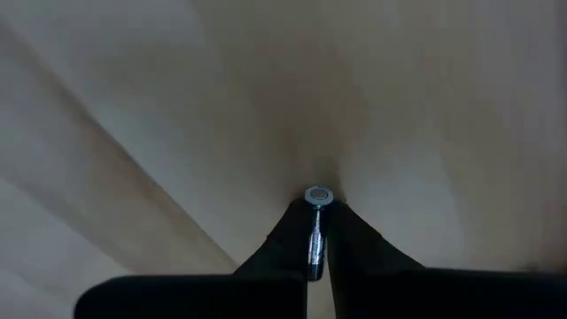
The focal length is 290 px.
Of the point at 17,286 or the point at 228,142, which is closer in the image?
the point at 228,142

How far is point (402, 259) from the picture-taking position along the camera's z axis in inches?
2.46

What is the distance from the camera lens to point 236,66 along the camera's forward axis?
81mm

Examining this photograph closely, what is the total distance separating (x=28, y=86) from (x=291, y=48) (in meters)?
0.078

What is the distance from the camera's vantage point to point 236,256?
0.406ft

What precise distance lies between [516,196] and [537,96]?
0.131 ft

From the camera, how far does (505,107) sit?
0.088 metres

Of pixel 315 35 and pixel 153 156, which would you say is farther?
pixel 153 156

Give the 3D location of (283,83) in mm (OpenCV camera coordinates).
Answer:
(0, -23, 84)

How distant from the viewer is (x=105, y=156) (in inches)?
3.81

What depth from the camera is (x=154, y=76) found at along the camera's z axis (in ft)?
0.271

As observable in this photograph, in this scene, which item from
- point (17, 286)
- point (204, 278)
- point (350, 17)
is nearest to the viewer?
point (204, 278)

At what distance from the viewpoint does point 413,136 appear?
93 millimetres

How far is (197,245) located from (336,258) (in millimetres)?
64

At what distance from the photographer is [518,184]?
10.4cm

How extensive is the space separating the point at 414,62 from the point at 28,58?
10.8 centimetres

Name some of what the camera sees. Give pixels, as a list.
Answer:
- small silvery battery (316, 225)

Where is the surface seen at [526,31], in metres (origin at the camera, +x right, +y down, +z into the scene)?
(0.064, -0.035, 0.076)
